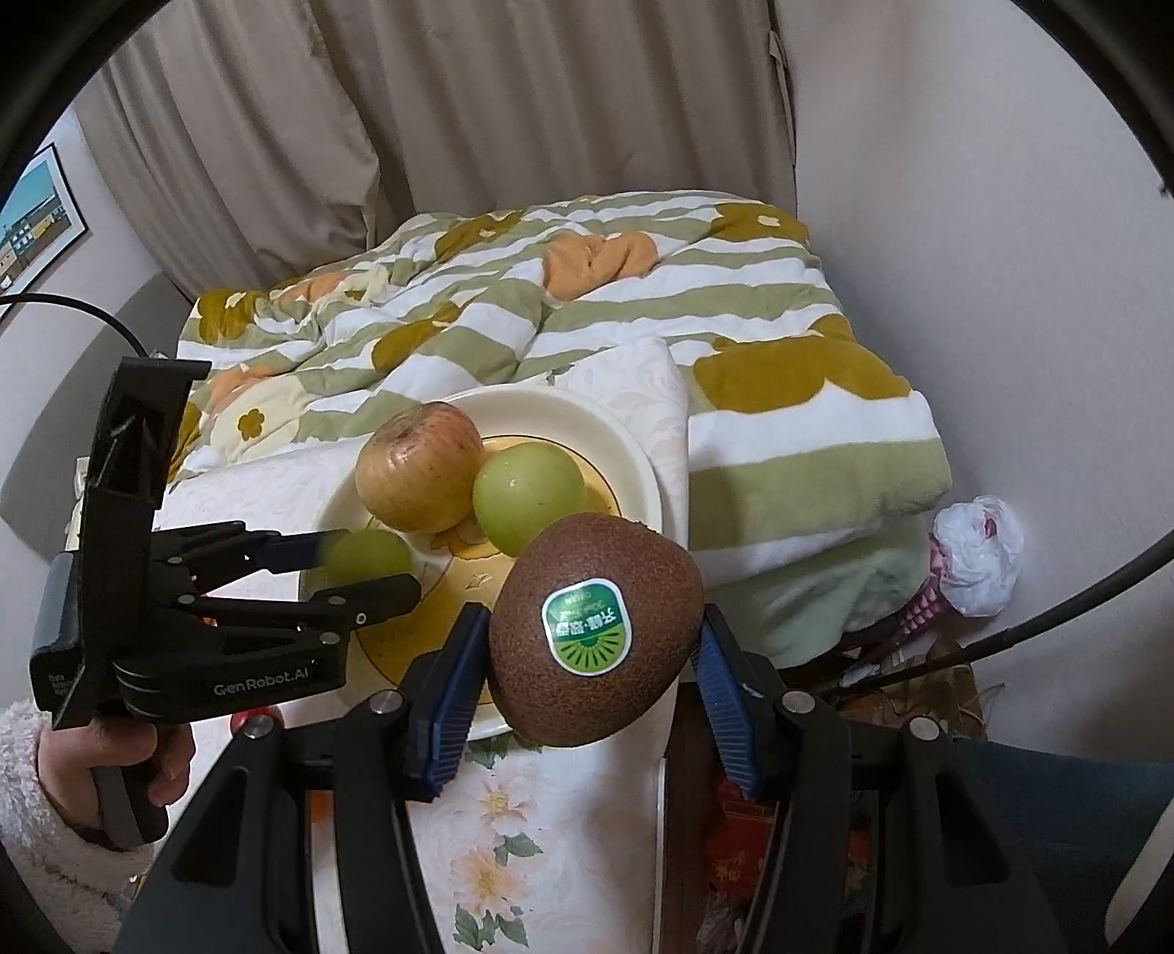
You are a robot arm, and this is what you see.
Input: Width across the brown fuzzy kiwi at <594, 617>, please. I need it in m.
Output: 0.046 metres wide.
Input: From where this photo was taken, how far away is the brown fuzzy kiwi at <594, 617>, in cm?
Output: 9.3 centimetres, roughly.
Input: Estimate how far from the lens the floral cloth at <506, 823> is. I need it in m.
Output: Around 0.161 metres.
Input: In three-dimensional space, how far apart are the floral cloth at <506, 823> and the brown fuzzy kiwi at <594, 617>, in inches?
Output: About 5.6 inches, straight-line.
